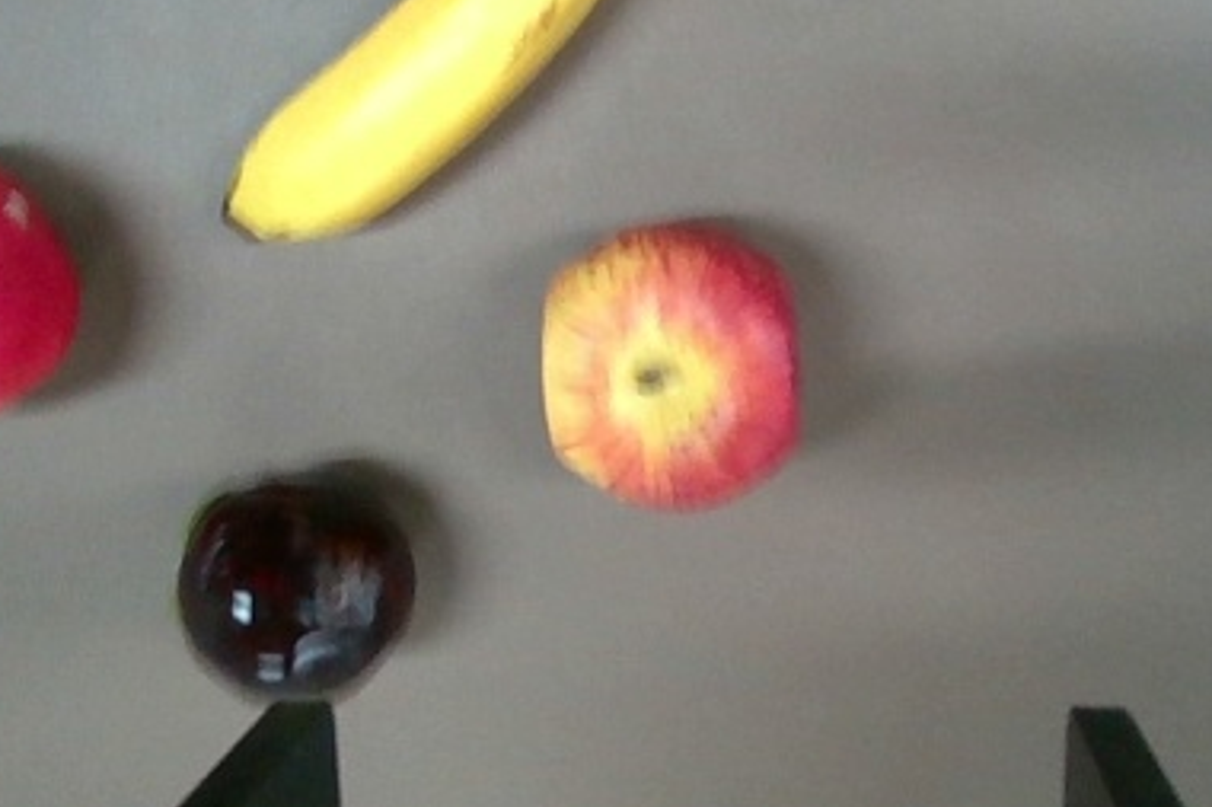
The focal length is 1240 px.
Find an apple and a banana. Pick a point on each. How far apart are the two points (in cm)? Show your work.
Apple: at (674, 317), depth ≈ 29.0 cm
Banana: at (419, 87), depth ≈ 30.6 cm
Gap in the image plane ≈ 8.6 cm
Depth gap = 30.6 - 29.0 = 1.6 cm
Straight-line distance = sqrt(gap in the image plane^2 + depth gap^2) = sqrt(8.6^2 + 1.6^2) = 8.7 cm
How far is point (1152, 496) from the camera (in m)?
0.36
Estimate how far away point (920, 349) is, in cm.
35.3
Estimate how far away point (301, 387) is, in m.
0.36
